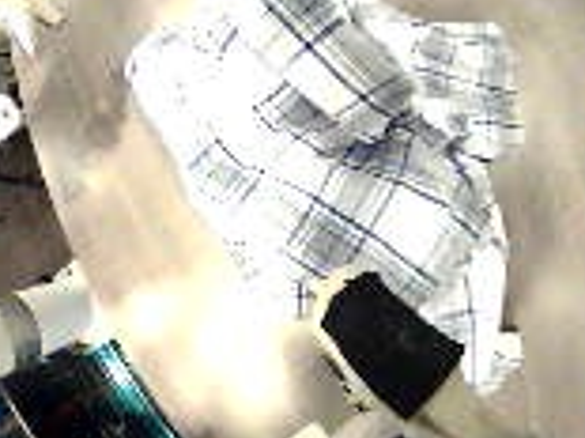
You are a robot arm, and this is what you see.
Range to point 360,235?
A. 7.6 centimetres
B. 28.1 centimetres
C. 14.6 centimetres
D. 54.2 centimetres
C.
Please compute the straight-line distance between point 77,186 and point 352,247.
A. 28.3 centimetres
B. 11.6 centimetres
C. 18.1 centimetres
A.
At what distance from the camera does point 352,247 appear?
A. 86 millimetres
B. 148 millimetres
B.
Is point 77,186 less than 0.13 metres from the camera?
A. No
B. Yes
A.
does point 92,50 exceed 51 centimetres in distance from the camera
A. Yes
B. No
B.
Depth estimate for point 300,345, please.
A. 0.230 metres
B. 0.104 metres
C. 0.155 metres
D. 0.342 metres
A.
